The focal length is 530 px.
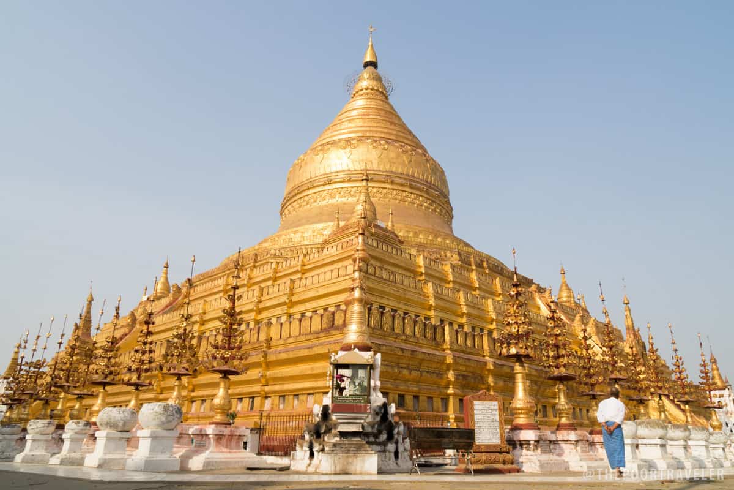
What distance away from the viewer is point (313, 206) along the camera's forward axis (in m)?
37.6

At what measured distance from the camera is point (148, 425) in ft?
41.4

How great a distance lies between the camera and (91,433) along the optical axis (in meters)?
17.3

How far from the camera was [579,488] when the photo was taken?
353 inches

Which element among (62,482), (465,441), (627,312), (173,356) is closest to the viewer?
(62,482)

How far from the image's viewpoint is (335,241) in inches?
1108

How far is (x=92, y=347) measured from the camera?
26391mm

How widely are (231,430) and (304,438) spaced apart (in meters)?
2.65

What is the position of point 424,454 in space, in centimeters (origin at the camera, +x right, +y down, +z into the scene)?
(182, 665, 1695)

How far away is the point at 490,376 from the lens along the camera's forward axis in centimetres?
2406

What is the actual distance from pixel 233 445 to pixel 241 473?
7.56 feet

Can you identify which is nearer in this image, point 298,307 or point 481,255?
point 298,307

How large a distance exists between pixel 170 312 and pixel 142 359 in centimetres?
1392

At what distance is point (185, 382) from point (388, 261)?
1153cm

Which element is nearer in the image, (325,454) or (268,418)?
(325,454)

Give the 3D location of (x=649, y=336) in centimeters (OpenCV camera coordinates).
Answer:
(1637, 530, 3088)

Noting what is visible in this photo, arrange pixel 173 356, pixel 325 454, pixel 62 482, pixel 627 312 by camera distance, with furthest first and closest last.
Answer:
pixel 627 312 → pixel 173 356 → pixel 325 454 → pixel 62 482

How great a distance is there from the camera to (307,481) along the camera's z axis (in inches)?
382

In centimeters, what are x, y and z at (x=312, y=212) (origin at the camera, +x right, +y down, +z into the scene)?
(-378, -222, 3675)

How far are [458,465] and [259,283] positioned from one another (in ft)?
59.9

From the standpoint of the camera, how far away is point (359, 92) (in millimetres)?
46531

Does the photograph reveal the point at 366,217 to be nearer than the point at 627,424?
No

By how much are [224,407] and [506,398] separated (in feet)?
46.1
